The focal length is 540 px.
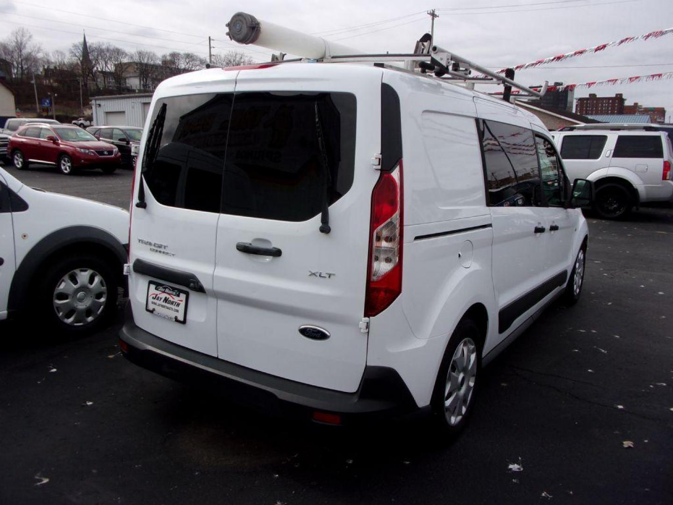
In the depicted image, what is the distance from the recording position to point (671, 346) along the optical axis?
4.91 meters

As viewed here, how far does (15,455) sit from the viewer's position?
292 cm

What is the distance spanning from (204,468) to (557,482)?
1861mm

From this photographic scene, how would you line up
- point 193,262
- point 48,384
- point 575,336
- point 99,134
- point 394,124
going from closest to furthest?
1. point 394,124
2. point 193,262
3. point 48,384
4. point 575,336
5. point 99,134

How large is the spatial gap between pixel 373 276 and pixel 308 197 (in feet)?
1.57

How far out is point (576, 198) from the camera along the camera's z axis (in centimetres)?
505

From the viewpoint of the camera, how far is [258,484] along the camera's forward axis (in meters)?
2.72

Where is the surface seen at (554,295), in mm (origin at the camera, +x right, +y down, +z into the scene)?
(2094, 415, 5141)

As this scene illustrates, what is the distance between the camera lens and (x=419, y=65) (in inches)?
113

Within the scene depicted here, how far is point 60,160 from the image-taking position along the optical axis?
18922mm

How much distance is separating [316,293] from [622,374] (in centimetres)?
306

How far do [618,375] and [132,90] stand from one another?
277 feet

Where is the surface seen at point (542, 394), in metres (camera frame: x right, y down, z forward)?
(1.48, 1.02, 3.85)

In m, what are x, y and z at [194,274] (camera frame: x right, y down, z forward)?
(-0.76, 0.12, 2.85)

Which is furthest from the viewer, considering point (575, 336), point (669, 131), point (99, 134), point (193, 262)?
point (99, 134)

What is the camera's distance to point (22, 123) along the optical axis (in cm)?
2580

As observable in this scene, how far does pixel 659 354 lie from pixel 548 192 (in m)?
1.75

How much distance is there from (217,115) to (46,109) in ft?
254

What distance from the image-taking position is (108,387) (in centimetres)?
372

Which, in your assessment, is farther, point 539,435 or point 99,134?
point 99,134

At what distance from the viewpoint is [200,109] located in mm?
2898

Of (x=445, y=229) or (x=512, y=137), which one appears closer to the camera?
(x=445, y=229)

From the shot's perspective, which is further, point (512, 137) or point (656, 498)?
point (512, 137)
